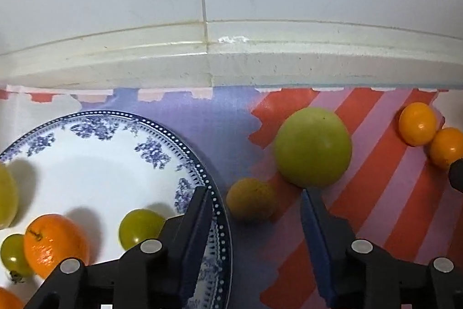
Identify the one closer to the camera: the large green fruit located at 312,153 or the blue-patterned plate.
A: the blue-patterned plate
B: the large green fruit
B
How far should the jaws open to grab the small brown-yellow fruit located at 251,199?
A: 8.9 cm
B: 5.1 cm
C: 3.0 cm
D: 15.6 cm
C
what is distance of the small brown-yellow fruit located at 251,199 to the camera
A: 5.0 cm
B: 14.6 cm
C: 8.6 cm
D: 3.0 cm
B
How far from the large green fruit located at 312,153 is the blue-patterned plate located at 98,149?
A: 75.4 cm
B: 25.6 cm
C: 14.9 cm
D: 44.0 cm
C
